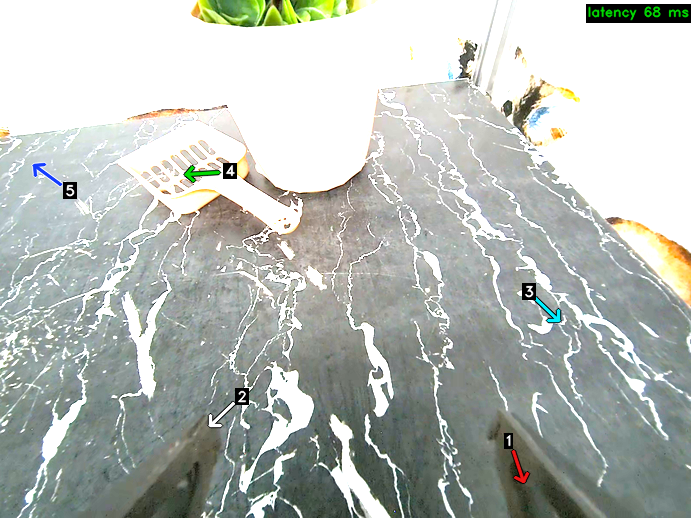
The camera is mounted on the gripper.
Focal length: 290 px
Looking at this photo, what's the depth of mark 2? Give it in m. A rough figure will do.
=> ~0.09 m
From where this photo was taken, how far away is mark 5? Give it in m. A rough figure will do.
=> ~0.32 m
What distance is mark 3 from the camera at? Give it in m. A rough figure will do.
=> ~0.18 m
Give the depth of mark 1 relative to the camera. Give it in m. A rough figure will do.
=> ~0.08 m
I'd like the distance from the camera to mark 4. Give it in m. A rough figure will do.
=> ~0.29 m
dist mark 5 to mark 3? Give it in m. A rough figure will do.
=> ~0.51 m
